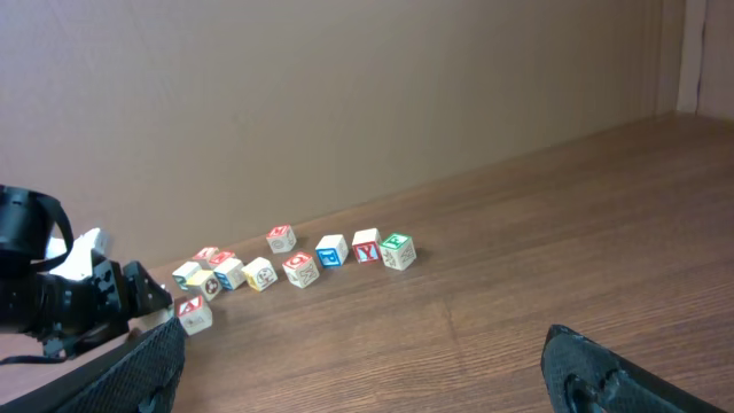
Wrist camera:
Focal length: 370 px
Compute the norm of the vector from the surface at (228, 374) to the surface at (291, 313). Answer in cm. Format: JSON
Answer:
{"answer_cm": 8.9}
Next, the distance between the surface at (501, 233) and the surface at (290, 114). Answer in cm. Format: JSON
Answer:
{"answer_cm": 34.8}
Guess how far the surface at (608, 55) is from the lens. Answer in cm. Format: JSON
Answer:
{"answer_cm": 56.3}
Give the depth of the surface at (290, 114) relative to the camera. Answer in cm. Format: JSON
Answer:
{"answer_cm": 56.7}
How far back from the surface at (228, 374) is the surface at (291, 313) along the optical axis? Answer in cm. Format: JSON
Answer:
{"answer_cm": 5.6}
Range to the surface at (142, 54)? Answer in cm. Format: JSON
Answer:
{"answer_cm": 51.8}
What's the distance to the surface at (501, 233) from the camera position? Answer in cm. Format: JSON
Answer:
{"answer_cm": 44.2}
